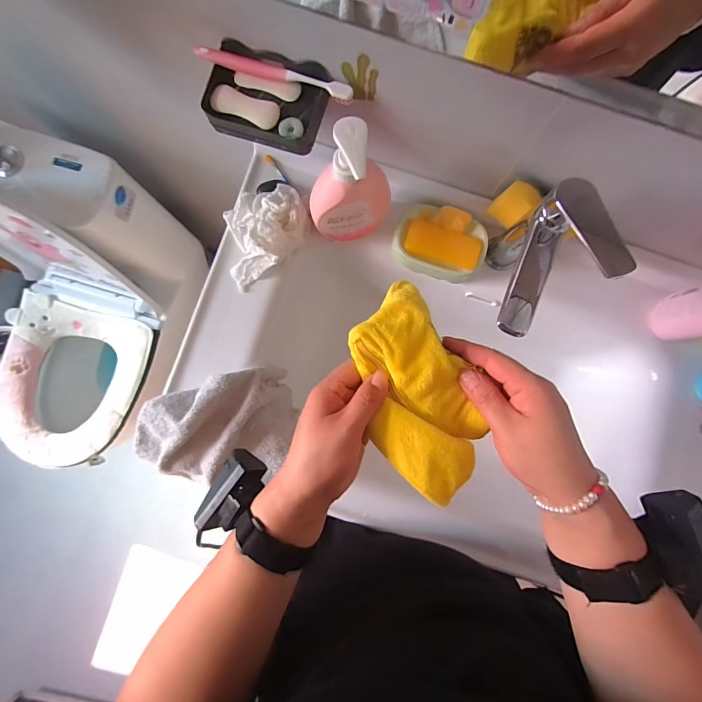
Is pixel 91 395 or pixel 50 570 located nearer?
pixel 91 395

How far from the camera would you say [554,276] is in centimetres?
61.0

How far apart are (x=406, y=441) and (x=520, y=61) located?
1.255 ft

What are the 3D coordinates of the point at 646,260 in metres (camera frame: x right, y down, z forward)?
(0.440, -0.134, 0.545)

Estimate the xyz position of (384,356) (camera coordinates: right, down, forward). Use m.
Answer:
(0.028, 0.005, 0.301)

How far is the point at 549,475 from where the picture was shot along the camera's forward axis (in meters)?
0.269

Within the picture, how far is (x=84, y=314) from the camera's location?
101.9 cm

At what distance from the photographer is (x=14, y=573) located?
57.82 inches

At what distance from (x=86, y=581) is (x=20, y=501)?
1.373ft

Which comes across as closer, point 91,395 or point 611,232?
point 611,232

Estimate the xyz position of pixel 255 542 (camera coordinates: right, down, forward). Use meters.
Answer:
(-0.075, 0.151, 0.288)

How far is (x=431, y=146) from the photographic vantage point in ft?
1.581

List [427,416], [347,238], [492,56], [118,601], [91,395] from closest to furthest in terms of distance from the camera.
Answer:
[427,416], [492,56], [347,238], [91,395], [118,601]

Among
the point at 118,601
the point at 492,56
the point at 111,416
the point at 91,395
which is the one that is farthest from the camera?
the point at 118,601

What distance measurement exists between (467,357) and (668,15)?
34.7 centimetres

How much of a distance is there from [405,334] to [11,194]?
76.8 cm

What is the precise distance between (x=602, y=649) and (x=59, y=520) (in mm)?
1846

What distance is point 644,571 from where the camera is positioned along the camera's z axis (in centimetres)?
25.6

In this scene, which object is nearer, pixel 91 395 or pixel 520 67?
pixel 520 67

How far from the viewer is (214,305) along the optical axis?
54.3 cm

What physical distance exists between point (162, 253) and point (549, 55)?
904 millimetres

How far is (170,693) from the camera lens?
0.268m

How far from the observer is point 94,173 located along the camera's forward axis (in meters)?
0.662
